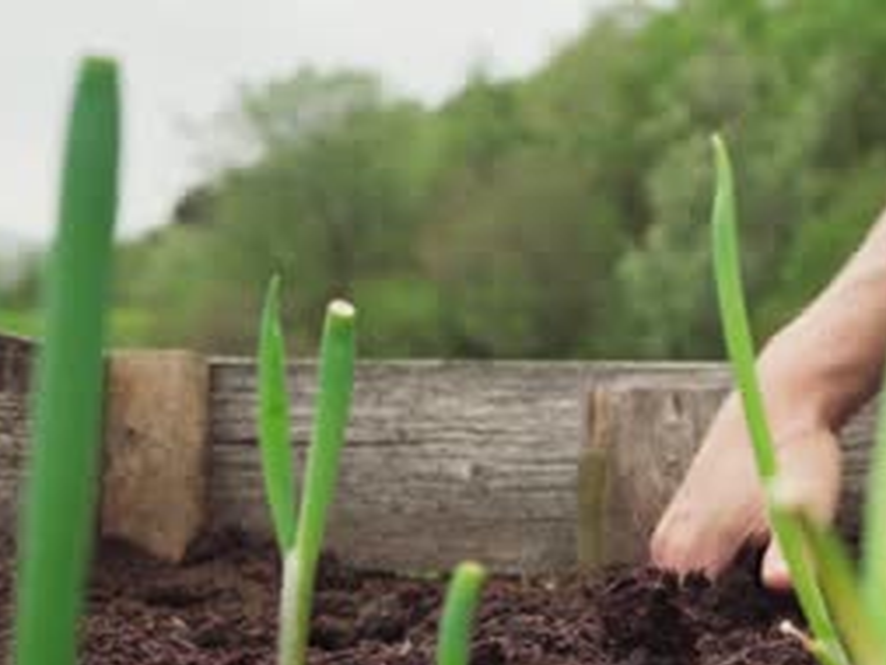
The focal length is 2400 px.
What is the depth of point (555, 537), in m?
1.497
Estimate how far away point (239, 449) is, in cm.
148.3
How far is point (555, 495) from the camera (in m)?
1.497
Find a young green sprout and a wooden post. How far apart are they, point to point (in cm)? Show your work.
Young green sprout: at (758, 425), depth ≈ 80.5 cm
Wooden post: at (155, 453), depth ≈ 145.2 cm
Difference in the image plane ≈ 34.0 cm
Depth difference = 145.2 − 80.5 = 64.7 cm
Straight-line distance = √(difference in the image plane² + depth difference²) = √(34.0² + 64.7²) = 73.1 cm
